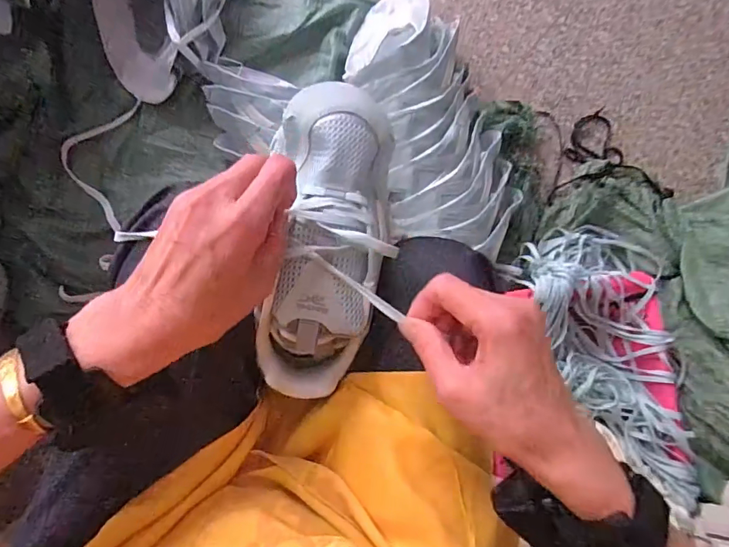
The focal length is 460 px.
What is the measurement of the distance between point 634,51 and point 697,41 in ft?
0.44

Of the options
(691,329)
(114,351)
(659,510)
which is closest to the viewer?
(114,351)

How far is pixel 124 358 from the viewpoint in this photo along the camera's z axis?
0.799 ft

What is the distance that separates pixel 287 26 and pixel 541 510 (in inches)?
29.79

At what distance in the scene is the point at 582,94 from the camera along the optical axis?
0.86 m

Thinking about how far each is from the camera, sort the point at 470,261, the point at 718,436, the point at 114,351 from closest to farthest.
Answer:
the point at 114,351, the point at 470,261, the point at 718,436

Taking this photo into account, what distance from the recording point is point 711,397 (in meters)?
0.67

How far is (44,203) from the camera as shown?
2.299 ft

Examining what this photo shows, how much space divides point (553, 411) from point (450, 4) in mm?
800

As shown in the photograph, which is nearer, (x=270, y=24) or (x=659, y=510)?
(x=659, y=510)

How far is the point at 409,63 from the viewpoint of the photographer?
2.182 feet

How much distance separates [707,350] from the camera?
697 millimetres

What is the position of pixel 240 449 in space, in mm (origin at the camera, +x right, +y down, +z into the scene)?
(-95, 135, 353)

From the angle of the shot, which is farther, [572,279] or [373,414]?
[572,279]

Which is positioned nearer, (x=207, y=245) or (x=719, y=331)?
(x=207, y=245)

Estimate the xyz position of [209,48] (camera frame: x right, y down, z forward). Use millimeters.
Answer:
(-242, -349, 711)

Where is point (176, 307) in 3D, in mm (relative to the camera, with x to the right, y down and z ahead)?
(-104, 19, 253)

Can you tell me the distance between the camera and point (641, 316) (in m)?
0.70

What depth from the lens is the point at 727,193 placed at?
0.82m

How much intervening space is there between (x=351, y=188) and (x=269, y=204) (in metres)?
0.10

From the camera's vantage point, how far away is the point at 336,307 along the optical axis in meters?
0.33

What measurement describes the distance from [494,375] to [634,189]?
701 mm

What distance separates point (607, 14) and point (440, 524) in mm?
961
